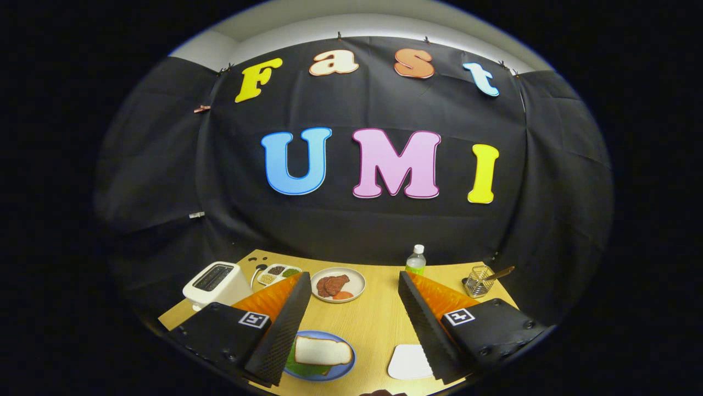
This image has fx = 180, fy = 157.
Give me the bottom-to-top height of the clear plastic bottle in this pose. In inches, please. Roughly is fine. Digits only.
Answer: 8
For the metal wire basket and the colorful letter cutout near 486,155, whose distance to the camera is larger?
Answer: colorful letter cutout
